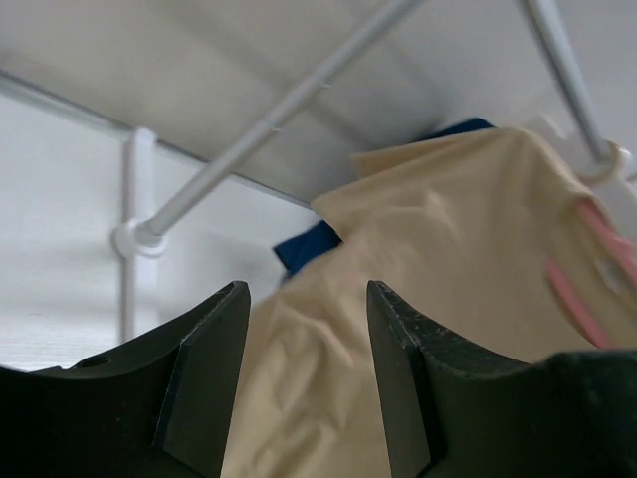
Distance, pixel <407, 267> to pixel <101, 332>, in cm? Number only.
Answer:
33.9
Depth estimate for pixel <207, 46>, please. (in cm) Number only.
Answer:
52.5
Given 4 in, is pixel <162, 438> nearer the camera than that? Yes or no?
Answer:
yes
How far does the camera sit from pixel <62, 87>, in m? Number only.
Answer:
0.514
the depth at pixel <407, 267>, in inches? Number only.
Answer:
17.0
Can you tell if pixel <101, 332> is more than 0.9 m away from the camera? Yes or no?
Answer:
no
